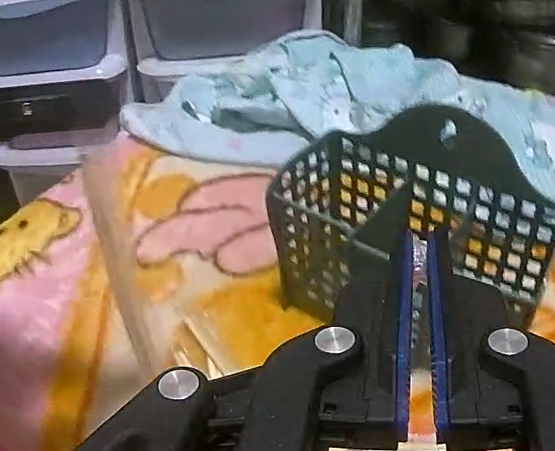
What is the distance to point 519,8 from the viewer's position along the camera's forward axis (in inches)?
33.45

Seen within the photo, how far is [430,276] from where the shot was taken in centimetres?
10.5

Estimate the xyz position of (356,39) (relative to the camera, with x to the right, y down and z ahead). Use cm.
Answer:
(12.3, -30.3, 76.6)

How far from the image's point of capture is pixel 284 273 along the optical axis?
0.364m

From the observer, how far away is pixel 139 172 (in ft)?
1.769

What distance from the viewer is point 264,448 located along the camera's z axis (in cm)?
6.5

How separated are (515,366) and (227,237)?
387 mm

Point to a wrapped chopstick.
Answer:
[418,277]

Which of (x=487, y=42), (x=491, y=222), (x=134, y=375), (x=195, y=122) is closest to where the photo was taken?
(x=491, y=222)

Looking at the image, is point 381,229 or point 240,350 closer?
point 381,229

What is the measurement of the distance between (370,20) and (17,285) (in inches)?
34.53

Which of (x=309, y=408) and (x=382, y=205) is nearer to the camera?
(x=309, y=408)

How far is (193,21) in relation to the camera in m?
0.819

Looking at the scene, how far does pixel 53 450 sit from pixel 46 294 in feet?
0.491

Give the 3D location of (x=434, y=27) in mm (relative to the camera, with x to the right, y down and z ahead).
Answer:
(335, -432, 985)

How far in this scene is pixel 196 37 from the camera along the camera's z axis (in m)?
0.843

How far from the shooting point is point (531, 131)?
486 millimetres

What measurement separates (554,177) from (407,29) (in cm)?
69.2
